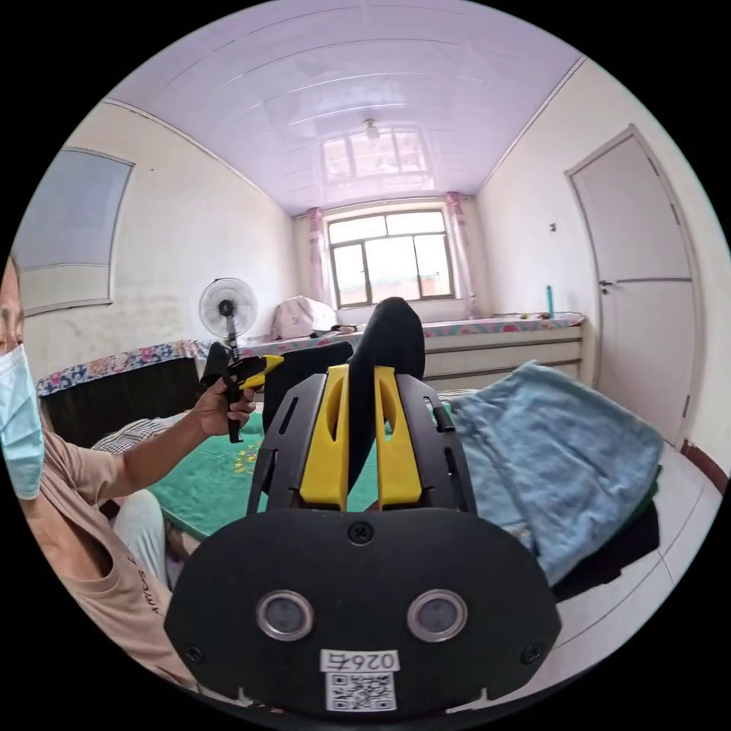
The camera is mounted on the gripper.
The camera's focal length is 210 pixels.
In the real scene, the surface at (186, 281) and the surface at (268, 269) are separated by 1.52 m, point to point.
In the real scene, the surface at (470, 402) and the surface at (531, 343) are separated by 1.80 m, point to point.
In the real scene, the surface at (502, 298) and the surface at (249, 228) are separated by 3.92 m, point to point.
The distance between the lens and the surface at (391, 238) is 3.56 m.
